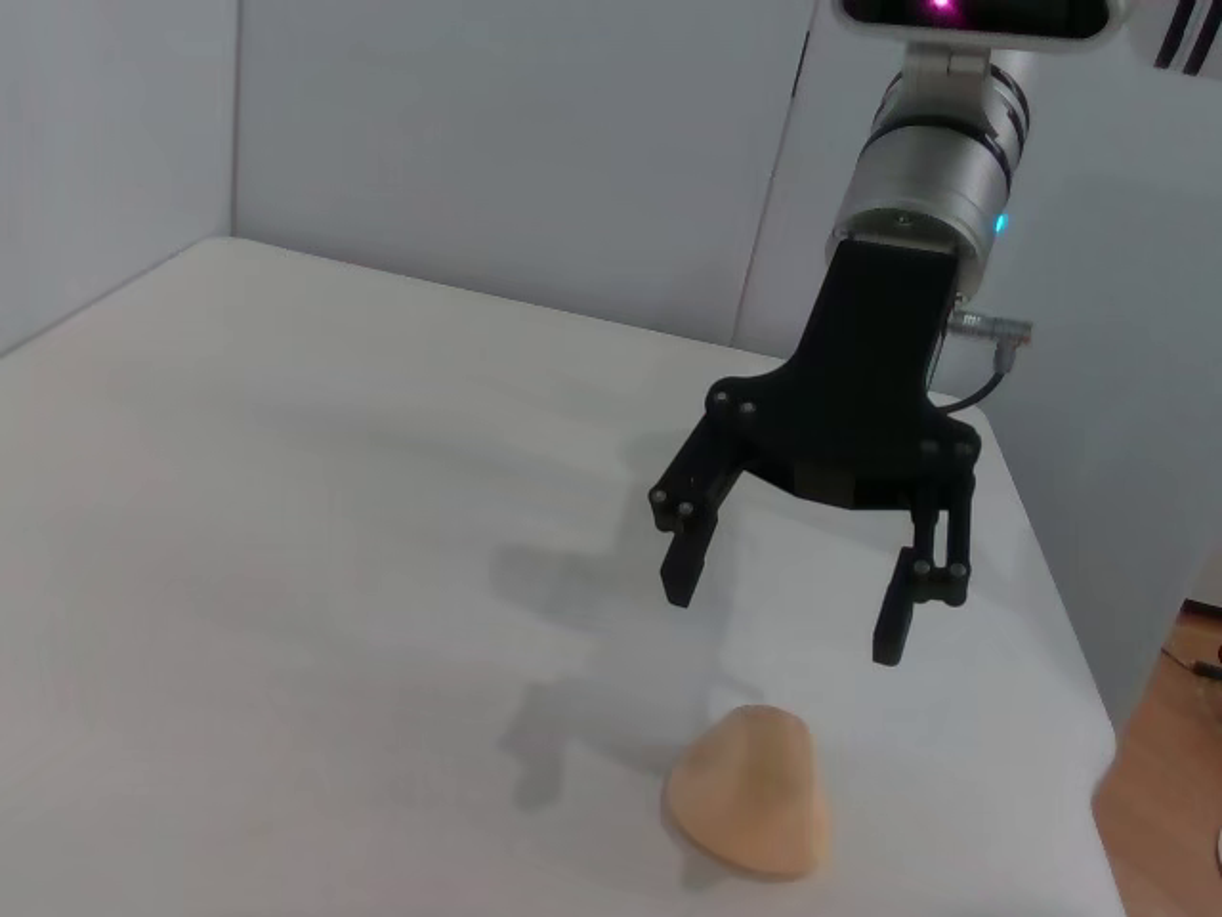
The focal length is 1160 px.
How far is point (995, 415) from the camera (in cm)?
86.5
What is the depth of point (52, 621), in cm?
45.0
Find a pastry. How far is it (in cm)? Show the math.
Position in the image: (757, 788)
Endpoints: (727, 715), (759, 878)
Apparent span = sqrt((759 - 727)^2 + (878 - 715)^2) = 166 px
Physical span: about 5.9 cm
Distance = focal length * physical span / apparent span = 1160 * 5.9 / 166 = 41.2 cm
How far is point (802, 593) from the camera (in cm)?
57.4
